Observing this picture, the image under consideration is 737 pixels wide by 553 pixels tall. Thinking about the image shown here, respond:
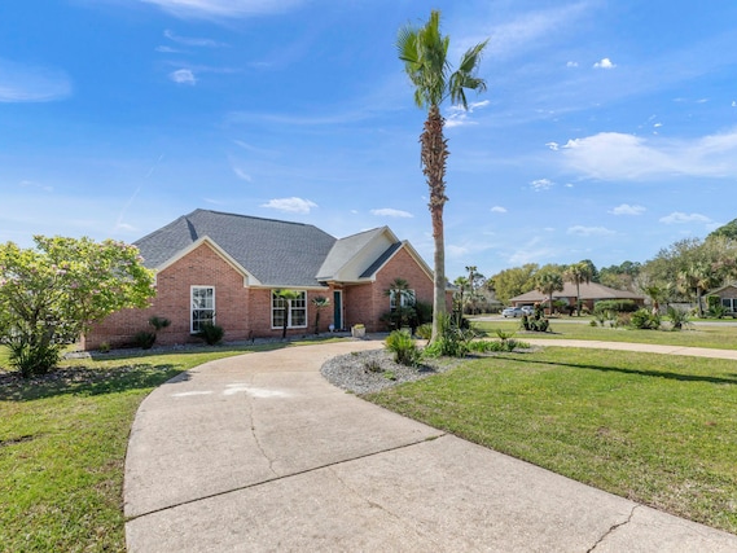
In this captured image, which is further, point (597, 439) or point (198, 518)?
point (597, 439)

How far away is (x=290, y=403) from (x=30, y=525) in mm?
4025

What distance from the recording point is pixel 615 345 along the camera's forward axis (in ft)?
48.9

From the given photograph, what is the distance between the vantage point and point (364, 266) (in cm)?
2280

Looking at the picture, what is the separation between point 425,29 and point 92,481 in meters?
14.3

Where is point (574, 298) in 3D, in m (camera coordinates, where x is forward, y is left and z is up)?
(55.59, -29.27, -3.15)

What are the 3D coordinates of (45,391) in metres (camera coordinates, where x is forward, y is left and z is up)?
(8.30, 6.57, -2.36)

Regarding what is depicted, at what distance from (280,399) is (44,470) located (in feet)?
11.7

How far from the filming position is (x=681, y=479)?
13.1ft

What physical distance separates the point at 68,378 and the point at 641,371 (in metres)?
13.8

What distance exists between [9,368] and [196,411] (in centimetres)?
811

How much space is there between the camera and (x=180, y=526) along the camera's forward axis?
3330 mm

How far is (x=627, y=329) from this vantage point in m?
23.7

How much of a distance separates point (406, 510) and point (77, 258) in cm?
1110

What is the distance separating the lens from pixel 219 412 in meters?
6.58

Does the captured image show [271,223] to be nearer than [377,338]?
No

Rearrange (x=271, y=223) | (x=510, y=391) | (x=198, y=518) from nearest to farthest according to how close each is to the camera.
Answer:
(x=198, y=518), (x=510, y=391), (x=271, y=223)

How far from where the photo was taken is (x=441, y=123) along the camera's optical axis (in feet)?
45.4

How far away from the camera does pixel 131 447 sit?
16.7 feet

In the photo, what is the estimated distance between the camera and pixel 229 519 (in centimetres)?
338

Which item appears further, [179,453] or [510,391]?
[510,391]

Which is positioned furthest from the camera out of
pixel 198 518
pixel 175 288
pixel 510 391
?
pixel 175 288

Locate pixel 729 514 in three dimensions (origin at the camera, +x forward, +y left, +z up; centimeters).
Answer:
(333, -311, -205)
